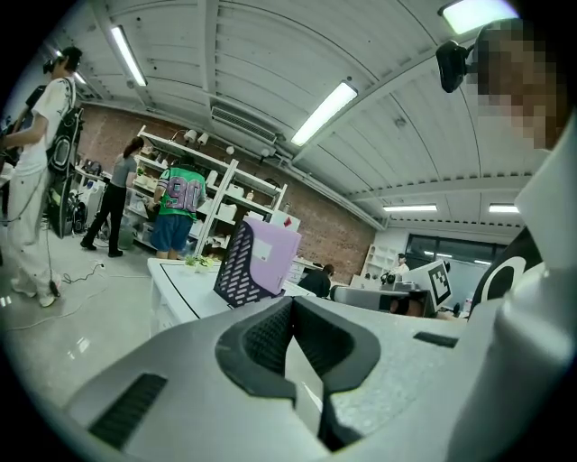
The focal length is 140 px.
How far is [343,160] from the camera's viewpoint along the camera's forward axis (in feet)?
8.50

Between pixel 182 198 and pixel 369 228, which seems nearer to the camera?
pixel 182 198

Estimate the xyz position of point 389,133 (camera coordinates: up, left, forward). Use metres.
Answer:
(1.412, -1.456, 1.497)

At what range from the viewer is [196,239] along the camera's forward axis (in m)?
2.12

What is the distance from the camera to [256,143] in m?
2.53

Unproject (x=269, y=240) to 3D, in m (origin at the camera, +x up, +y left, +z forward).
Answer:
(-0.040, 0.075, 0.463)

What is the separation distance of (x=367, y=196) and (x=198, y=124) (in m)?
4.58

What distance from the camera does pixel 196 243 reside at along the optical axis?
2105mm

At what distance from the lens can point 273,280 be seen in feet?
1.41

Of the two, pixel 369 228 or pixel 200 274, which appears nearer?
pixel 200 274

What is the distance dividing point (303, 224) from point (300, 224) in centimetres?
8.1

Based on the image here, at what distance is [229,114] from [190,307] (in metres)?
2.94

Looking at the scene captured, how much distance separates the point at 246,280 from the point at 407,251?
5210 millimetres

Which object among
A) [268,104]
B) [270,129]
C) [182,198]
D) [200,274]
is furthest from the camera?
[270,129]

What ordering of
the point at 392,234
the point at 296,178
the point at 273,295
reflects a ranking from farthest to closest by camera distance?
the point at 392,234 → the point at 296,178 → the point at 273,295

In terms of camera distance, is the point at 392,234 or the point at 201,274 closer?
the point at 201,274

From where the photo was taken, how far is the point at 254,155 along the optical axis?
289.9 centimetres

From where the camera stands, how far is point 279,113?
1.94 meters

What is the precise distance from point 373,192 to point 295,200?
204.2 centimetres

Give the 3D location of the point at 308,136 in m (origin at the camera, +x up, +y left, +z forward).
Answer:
(1.368, -0.263, 1.790)

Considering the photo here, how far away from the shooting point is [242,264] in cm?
48.4

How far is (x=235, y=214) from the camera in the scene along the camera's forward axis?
2.91 meters

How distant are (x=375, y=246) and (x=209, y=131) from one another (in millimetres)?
5798
